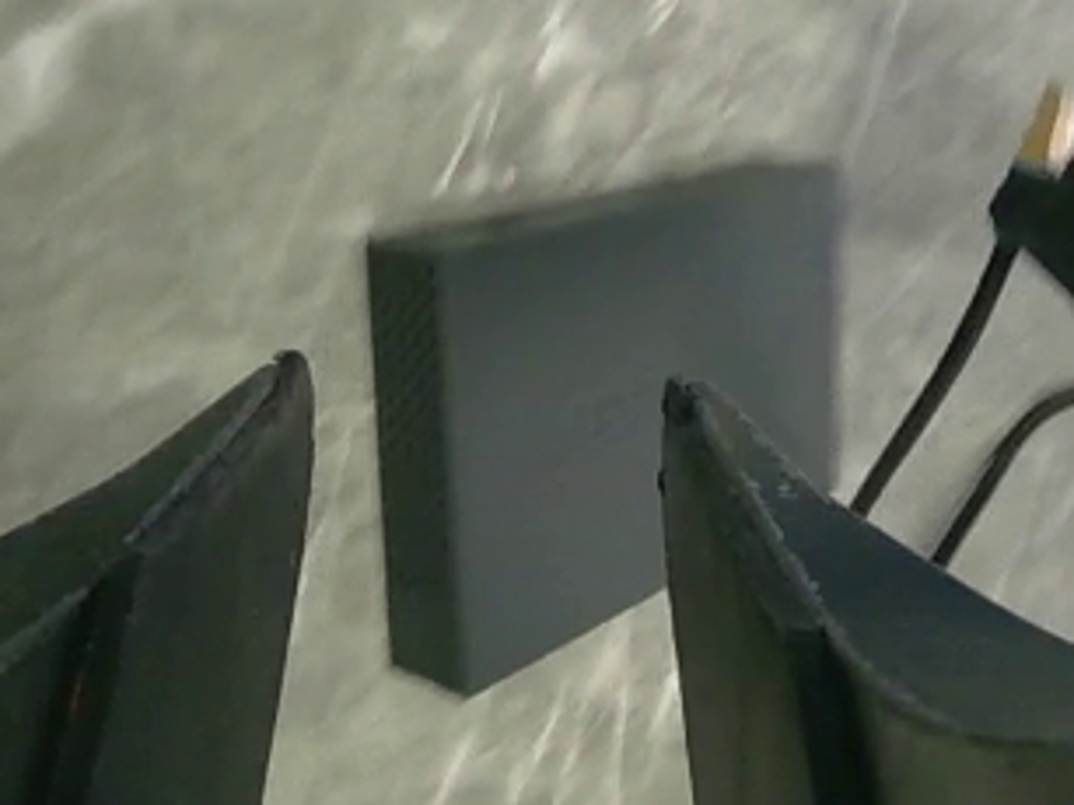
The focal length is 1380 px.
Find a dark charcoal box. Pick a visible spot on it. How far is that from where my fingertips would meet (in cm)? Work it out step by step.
Where the fingertips would meet: at (486, 403), depth ≈ 14.9 cm
Dark charcoal box: at (533, 327), depth ≈ 30.2 cm
Forward = object depth − fingertip depth = 30.2 − 14.9 = 15.3 cm
Right of the fingertips ≈ 0.4 cm
Down from the fingertips ≈ 0.1 cm
Straight-line distance = √(forward² + right² + down²) = √(15.3² + 0.4² + 0.1²) = 15.3 cm
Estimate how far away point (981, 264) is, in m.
0.533
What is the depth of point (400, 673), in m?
0.314
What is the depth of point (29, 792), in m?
0.069
